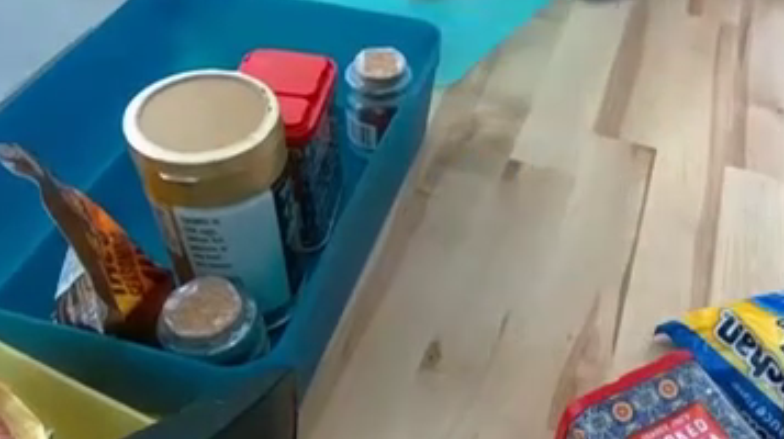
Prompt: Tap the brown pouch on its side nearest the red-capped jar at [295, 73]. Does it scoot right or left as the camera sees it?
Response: left

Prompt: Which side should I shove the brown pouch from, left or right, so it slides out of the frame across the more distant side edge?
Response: left

